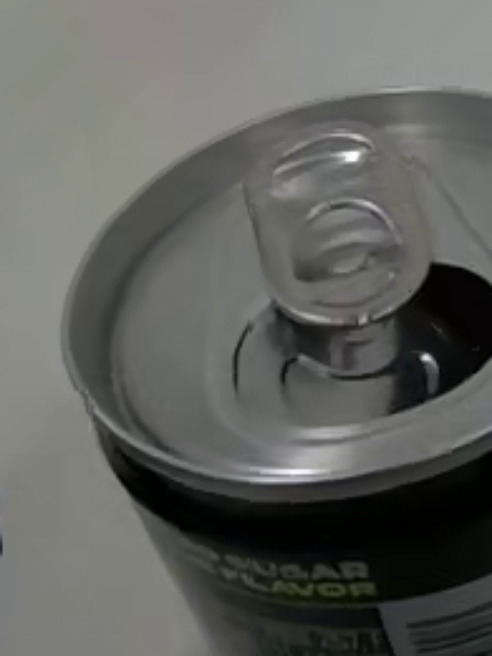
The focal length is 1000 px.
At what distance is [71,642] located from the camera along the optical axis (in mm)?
192

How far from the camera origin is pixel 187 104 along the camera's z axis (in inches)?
13.04

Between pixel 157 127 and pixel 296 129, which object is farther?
pixel 157 127

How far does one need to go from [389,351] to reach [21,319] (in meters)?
0.199

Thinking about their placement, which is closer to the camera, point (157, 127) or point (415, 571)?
point (415, 571)

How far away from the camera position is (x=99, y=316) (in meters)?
0.093

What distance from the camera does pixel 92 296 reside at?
95 millimetres

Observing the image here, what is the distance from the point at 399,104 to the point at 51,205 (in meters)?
0.217

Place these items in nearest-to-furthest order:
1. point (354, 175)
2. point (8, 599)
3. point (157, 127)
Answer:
point (354, 175) → point (8, 599) → point (157, 127)

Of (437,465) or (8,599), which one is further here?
(8,599)

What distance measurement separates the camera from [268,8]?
0.373 metres

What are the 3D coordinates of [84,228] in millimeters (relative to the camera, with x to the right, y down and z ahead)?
(-46, -29, 293)

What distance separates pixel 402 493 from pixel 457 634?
0.020 m

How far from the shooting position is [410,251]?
86 millimetres

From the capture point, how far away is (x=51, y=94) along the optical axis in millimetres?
364

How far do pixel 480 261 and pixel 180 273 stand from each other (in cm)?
2.8

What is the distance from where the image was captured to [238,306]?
0.299ft

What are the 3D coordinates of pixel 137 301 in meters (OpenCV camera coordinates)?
(-0.010, -0.003, 0.095)

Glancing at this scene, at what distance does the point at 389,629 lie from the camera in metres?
0.084

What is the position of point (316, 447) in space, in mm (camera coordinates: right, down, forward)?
(5, 9, 76)

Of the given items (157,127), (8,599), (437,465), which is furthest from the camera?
(157,127)
